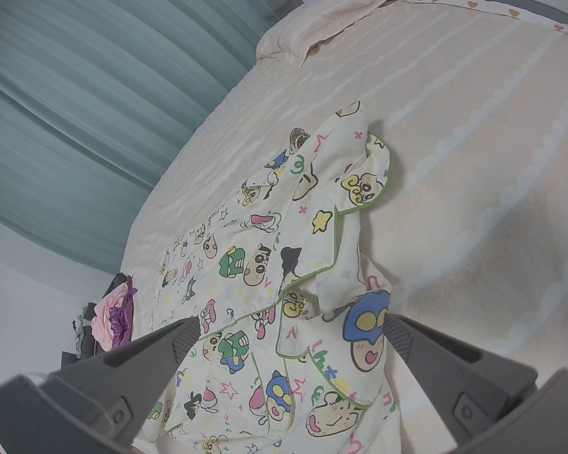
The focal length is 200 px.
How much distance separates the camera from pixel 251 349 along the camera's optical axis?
7.75 inches

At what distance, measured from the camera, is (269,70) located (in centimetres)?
62.3

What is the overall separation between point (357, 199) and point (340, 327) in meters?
0.107

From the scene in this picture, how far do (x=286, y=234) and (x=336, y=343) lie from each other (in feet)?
0.382

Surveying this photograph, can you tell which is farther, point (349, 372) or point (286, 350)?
point (286, 350)

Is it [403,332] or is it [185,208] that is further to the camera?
[185,208]

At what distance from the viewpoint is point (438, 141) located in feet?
0.506

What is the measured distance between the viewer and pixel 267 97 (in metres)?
0.481

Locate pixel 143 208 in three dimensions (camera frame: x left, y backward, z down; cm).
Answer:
(101.8, -123.0, -12.9)

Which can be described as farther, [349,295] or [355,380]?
[349,295]

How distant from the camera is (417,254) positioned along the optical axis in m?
0.138

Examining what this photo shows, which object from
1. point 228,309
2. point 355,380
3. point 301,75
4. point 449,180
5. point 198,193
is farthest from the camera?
point 198,193

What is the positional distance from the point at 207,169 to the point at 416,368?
1.921 feet

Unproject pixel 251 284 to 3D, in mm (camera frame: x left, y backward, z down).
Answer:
(40, -232, 69)

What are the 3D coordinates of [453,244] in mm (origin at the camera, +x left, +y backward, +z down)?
(-131, -122, 14)

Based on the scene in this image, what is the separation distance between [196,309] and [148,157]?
5.130ft

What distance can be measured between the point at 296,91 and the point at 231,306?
1.445ft

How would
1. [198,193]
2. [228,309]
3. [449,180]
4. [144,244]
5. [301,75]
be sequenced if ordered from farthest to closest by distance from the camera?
[144,244] > [198,193] > [301,75] > [228,309] > [449,180]

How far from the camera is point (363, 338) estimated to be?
0.102 m

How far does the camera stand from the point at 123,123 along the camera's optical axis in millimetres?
1080

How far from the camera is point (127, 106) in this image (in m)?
1.011

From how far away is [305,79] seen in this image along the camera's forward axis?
1.264 feet

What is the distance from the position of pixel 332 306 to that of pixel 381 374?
0.203 feet
